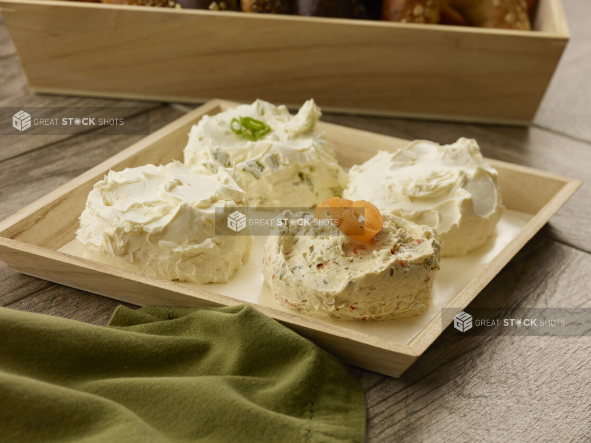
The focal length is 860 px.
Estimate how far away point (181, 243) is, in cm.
48.0
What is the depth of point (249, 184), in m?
0.548
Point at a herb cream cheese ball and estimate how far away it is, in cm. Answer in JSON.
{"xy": [351, 269], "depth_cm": 46.5}
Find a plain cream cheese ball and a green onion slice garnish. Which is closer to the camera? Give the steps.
Plain cream cheese ball: at (164, 222), depth ≈ 47.9 cm
Green onion slice garnish: at (249, 128), depth ≈ 56.2 cm
Depths: 47.9 < 56.2
Answer: plain cream cheese ball
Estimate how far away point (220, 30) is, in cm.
65.8
